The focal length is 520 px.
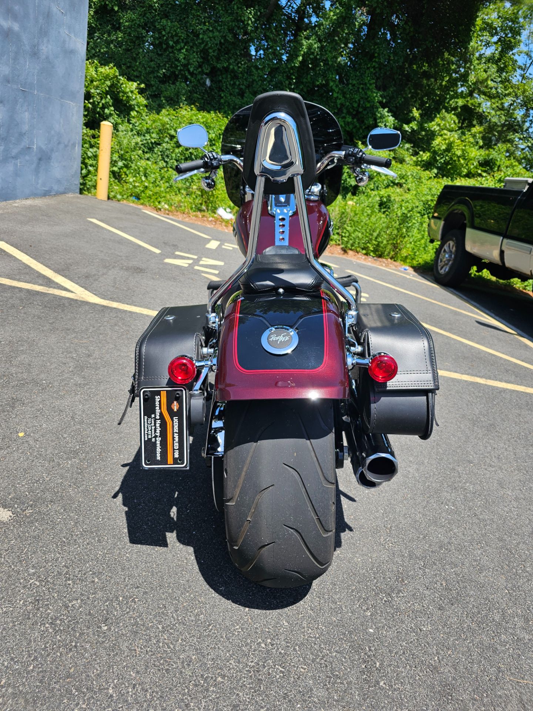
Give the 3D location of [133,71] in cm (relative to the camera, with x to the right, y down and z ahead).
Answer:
(-496, -1055, 1923)

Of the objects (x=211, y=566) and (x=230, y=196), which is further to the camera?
(x=230, y=196)

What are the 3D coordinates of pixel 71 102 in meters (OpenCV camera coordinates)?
(-4.08, -5.30, 10.82)

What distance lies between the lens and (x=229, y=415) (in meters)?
2.07

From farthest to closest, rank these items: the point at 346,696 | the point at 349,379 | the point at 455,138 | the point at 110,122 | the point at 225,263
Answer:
the point at 455,138 → the point at 110,122 → the point at 225,263 → the point at 349,379 → the point at 346,696

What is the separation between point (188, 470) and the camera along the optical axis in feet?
10.3

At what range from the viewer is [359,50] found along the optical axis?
19359mm

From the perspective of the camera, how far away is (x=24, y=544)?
92.9 inches

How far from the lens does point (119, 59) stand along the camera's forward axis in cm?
1925

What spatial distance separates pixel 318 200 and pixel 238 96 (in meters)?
18.7

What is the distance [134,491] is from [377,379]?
1495mm

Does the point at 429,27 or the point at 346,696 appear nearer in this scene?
the point at 346,696

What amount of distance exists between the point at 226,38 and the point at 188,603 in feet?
68.6

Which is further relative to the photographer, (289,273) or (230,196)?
(230,196)

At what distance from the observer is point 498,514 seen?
3.00m

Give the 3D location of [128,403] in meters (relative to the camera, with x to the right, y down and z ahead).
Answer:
(-0.66, 0.23, 2.49)

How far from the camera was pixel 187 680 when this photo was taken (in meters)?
1.83

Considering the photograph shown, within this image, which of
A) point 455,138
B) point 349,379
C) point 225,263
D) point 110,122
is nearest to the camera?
point 349,379

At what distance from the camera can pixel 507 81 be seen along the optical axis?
78.5 ft

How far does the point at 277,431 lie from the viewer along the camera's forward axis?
1.98 m

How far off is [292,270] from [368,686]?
171cm

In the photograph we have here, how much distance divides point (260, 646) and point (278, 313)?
1.31 meters

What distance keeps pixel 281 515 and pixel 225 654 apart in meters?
0.57
